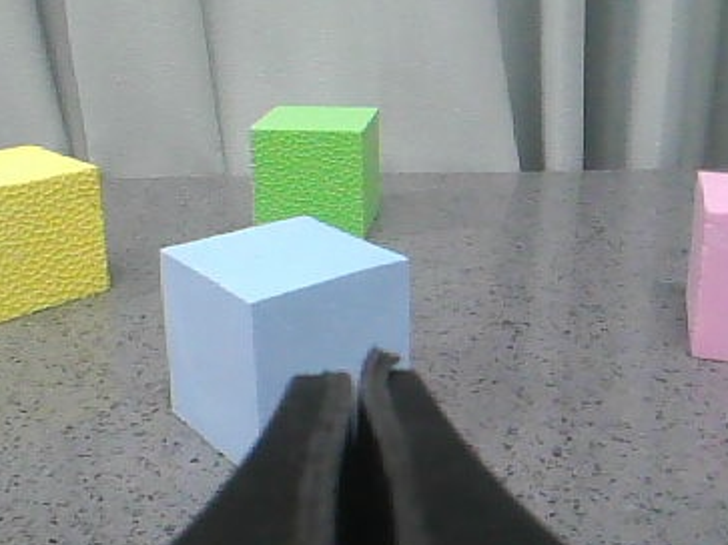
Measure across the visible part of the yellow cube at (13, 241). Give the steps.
True size ~ 7.8 cm
Opposite edges: (0, 151), (25, 314)
Apparent size = sqrt((25 - 0)**2 + (314 - 151)**2) = 165 px
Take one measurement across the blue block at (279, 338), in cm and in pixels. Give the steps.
True size ~ 8.2 cm
Opposite edges: (167, 350), (408, 325)
Apparent size = sqrt((408 - 167)**2 + (350 - 325)**2) = 242 px
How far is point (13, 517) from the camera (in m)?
0.287
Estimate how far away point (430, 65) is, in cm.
64.1
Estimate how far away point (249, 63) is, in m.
0.644
